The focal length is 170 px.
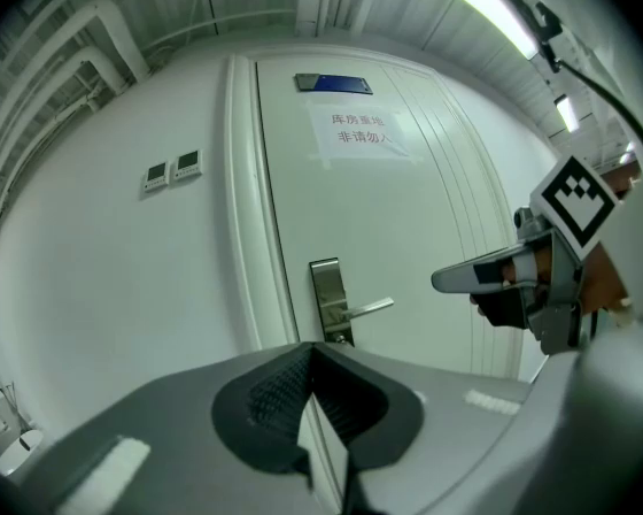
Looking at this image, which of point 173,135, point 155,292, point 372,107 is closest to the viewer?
point 155,292

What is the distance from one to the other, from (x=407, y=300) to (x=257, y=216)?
436 millimetres

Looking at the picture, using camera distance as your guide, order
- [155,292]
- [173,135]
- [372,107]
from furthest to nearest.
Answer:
1. [372,107]
2. [173,135]
3. [155,292]

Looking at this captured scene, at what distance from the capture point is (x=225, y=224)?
1.245 feet

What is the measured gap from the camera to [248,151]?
1.318ft

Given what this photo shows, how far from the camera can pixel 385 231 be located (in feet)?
1.450

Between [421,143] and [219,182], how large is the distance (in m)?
0.663

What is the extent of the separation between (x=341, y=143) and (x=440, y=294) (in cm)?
52.8

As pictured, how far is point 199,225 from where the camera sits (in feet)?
1.224

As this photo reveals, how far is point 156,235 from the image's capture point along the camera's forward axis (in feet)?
1.153

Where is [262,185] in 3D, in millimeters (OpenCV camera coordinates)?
(-148, -182, 406)

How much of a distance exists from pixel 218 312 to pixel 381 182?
0.543 metres

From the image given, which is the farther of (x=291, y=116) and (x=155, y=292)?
(x=291, y=116)

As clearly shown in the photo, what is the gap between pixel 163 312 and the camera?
334 mm

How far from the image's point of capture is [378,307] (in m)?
0.347

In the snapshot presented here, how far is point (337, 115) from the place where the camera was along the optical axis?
465mm

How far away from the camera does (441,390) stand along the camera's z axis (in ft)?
0.159

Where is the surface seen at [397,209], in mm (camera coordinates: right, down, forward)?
(213, -133, 456)

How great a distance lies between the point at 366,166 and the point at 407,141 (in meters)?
0.210

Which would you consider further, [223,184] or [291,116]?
[291,116]

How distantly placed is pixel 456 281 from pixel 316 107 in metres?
0.612

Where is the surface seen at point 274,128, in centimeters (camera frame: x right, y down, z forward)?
(-13.2, -37.7, 42.8)

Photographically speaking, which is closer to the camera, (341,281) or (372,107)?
(341,281)
